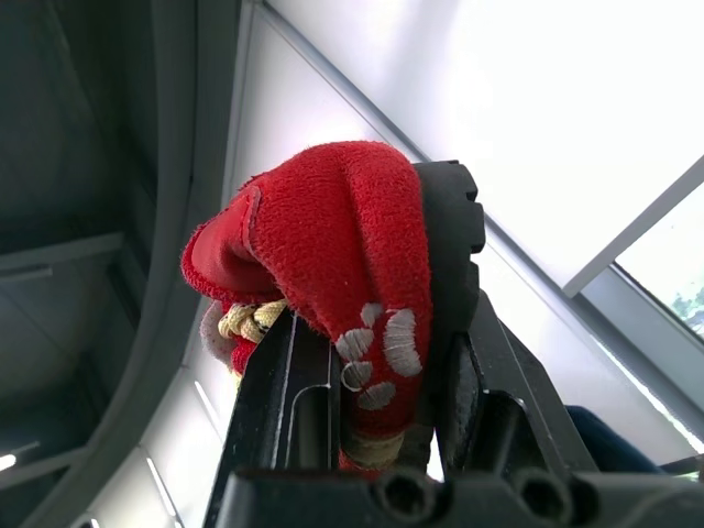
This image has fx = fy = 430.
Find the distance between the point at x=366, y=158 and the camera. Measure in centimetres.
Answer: 7.2 cm.
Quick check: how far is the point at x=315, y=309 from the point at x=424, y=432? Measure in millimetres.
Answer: Best guess: 33 mm.
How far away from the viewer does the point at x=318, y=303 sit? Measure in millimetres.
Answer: The depth is 65 mm.
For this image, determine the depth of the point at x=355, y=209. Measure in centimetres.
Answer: 6.8 cm from the camera.
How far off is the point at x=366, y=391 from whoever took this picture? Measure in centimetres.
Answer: Around 6.8 cm.
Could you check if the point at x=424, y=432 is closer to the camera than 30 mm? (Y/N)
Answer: N.
